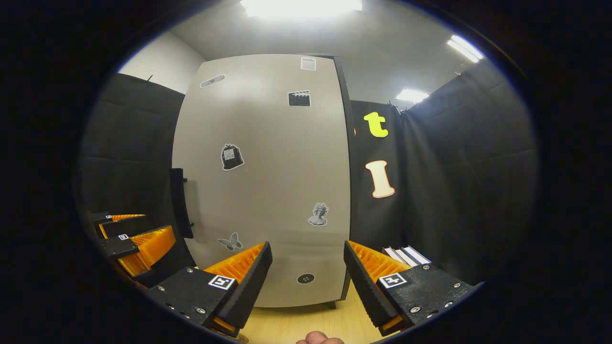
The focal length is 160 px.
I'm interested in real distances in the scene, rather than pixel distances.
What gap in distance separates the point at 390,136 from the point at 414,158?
0.273 meters

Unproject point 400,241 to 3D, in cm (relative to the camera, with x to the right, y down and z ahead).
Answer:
(67.2, 54.5, 85.2)

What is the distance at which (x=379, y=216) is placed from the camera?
89.0cm

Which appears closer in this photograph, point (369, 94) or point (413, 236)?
point (413, 236)

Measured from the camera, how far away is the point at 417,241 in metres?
0.716

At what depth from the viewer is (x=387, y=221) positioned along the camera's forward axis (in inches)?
34.68

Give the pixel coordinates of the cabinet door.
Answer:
(268, 181)

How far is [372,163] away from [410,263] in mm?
804

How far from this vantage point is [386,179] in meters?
0.952

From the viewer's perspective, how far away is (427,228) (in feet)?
2.238

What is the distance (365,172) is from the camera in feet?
3.214

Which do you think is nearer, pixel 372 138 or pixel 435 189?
pixel 435 189

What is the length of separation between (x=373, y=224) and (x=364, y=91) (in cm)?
132.1

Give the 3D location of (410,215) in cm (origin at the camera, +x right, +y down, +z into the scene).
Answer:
(70.4, 30.6, 82.9)

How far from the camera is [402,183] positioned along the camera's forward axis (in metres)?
0.936

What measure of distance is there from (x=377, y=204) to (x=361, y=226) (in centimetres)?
19.2

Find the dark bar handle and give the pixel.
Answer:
(180,203)

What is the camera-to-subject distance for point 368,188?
0.946 meters

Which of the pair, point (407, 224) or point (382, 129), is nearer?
point (407, 224)
